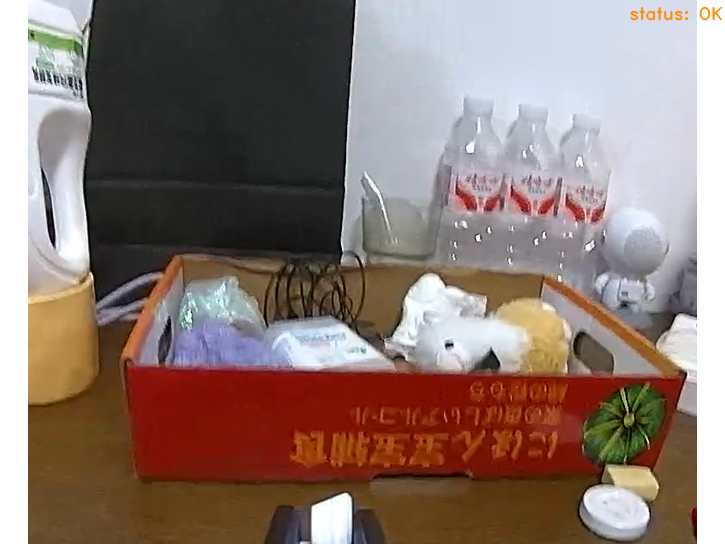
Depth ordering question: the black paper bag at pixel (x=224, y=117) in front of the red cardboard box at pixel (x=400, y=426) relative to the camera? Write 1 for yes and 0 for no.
0

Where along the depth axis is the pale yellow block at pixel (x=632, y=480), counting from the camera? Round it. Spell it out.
Fourteen inches.

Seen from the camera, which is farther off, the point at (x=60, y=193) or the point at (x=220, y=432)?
The point at (x=60, y=193).

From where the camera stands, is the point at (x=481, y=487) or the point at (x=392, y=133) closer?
The point at (x=481, y=487).

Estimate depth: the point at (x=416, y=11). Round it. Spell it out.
Twenty-six inches.

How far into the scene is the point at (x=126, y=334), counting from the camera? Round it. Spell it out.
Twenty inches.

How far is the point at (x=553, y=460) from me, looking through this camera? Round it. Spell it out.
Fourteen inches.

